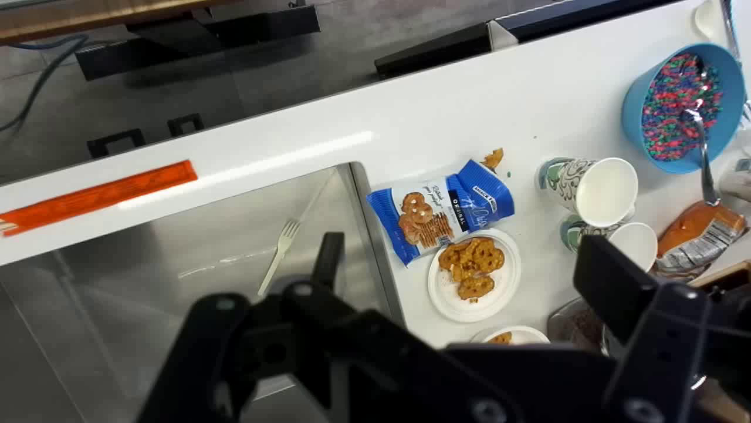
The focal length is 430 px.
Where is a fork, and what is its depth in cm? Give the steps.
Location: (288, 234)
Edge pixels: (259, 295), (295, 219)
Apparent size = sqrt((295 - 259)**2 + (295 - 219)**2) = 84 px
Actual size ~ 15.7 cm
Distance = focal length * actual size / apparent size = 430 * 15.7 / 84 = 80.4 cm
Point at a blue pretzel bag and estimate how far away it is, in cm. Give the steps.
Location: (431, 210)
Edge pixels: (386, 230), (497, 177)
Apparent size = sqrt((497 - 386)**2 + (230 - 177)**2) = 123 px
Actual size ~ 16.1 cm
Distance = focal length * actual size / apparent size = 430 * 16.1 / 123 = 56.3 cm
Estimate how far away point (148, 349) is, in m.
0.763
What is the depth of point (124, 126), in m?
1.236
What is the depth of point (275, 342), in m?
0.113
